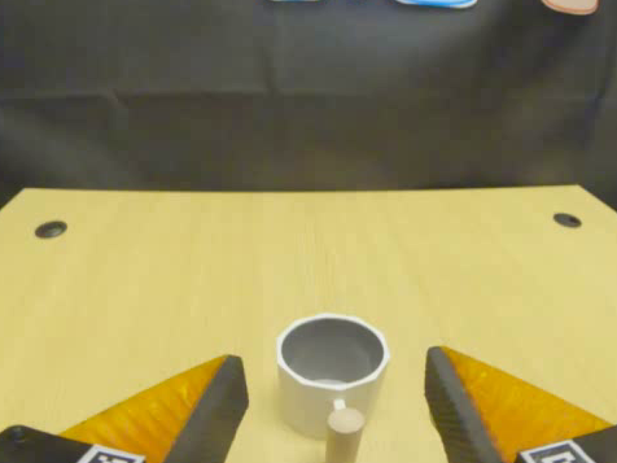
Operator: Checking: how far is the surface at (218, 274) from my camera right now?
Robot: 50.5 centimetres
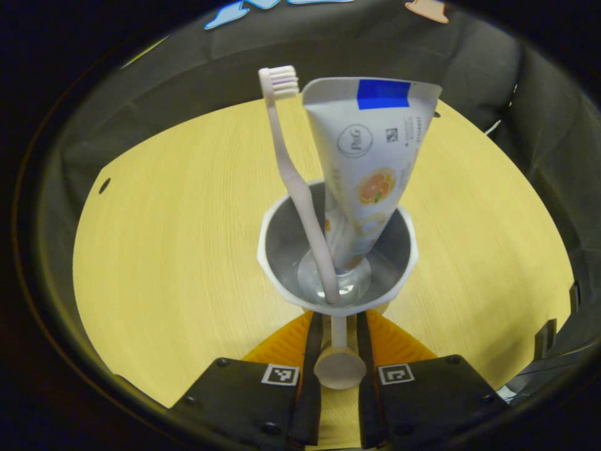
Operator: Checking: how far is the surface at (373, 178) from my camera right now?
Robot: 6.6 centimetres
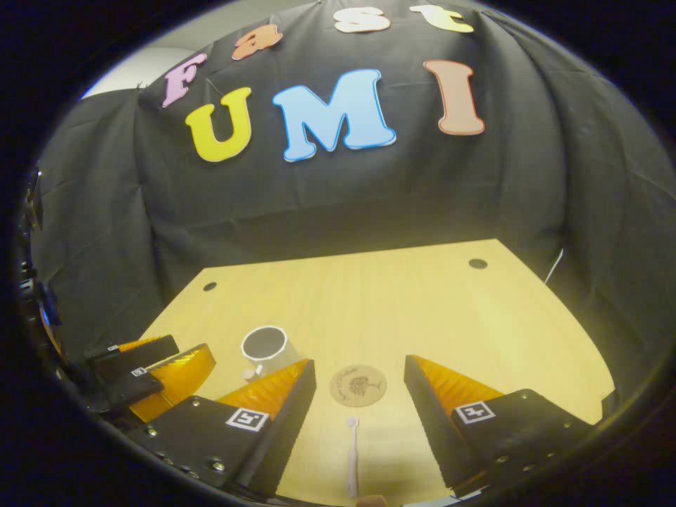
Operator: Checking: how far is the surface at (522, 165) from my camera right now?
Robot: 47.2 centimetres
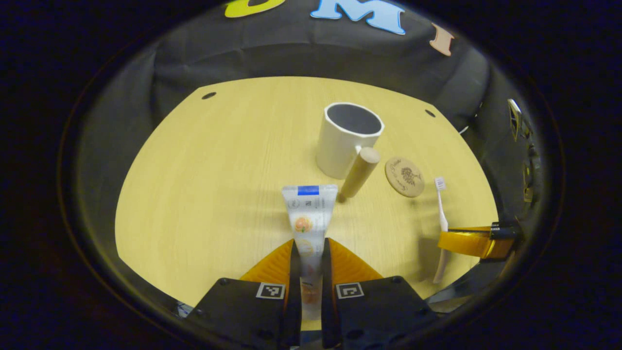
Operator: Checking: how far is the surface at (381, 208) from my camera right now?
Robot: 23.4 centimetres
